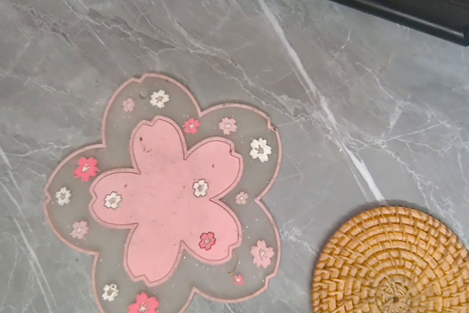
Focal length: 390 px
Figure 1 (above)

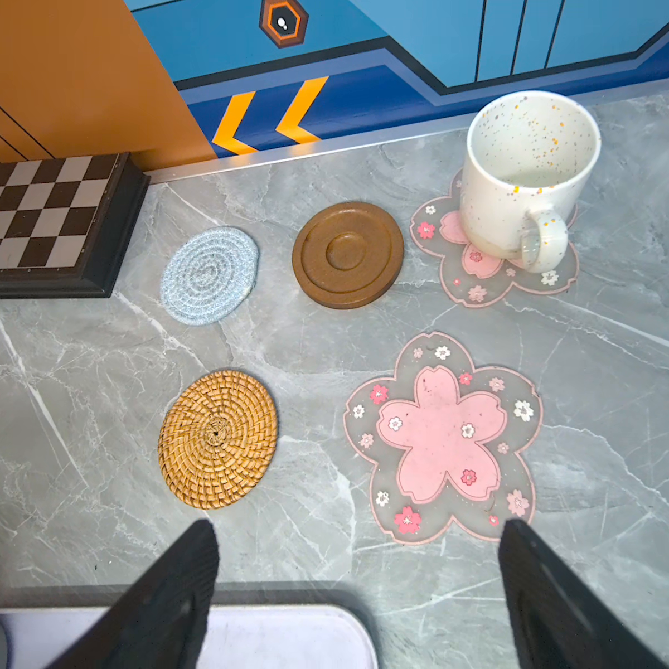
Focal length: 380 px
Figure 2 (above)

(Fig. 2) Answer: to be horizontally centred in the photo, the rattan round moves right.
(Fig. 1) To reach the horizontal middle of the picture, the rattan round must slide left.
